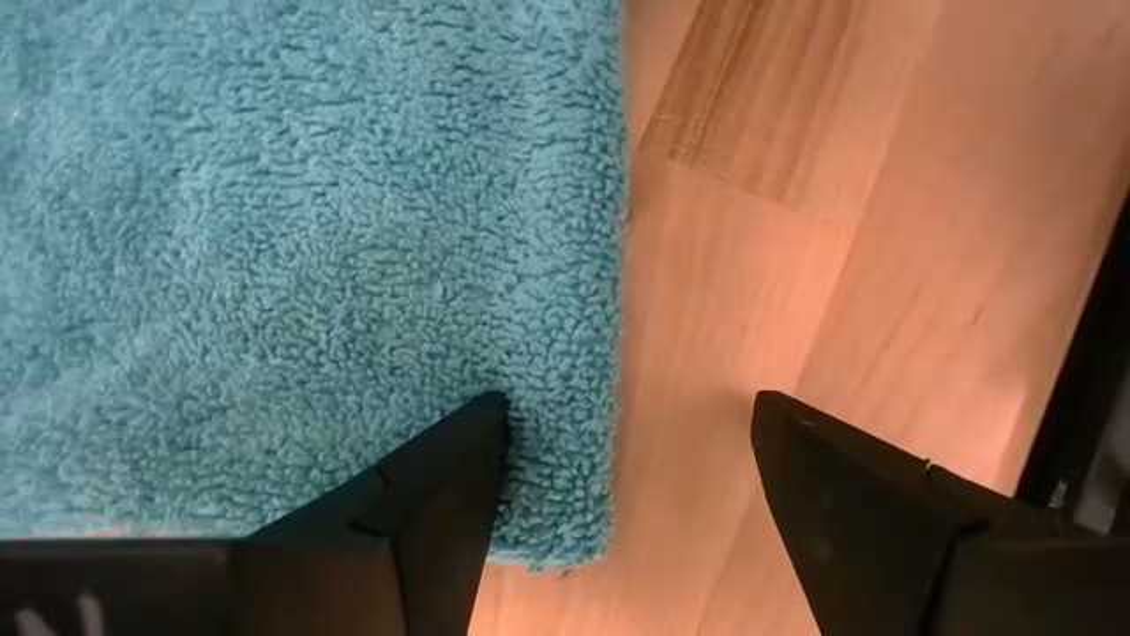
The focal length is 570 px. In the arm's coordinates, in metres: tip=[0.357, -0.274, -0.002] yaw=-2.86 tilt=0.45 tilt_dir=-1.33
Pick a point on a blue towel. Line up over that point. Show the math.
Blue towel: pixel (311, 175)
Where the gripper would land: (622, 423)
Error right in the image ≈ -0.060 m
Error up in the image ≈ 0.048 m
Image right, in the arm's axes = (cos(yaw), sin(yaw)) = (cos(-2.86), sin(-2.86)) = (-0.961, -0.278)
Image up, in the arm's axes = (-sin(yaw), cos(yaw)) = (0.278, -0.961)
Move = error right × image right + error up × image up = -0.060 × (-0.961, -0.278) + 0.048 × (0.278, -0.961) = (0.071, -0.029) m
Target = tip + move = (0.357, -0.274) + (0.071, -0.029) = (0.428, -0.303) m
Distance to move = √(0.071² + (-0.029)²) = 0.077 m
Already lined up (within 0.02 m)? 0.077 ≥ 0.02, so no
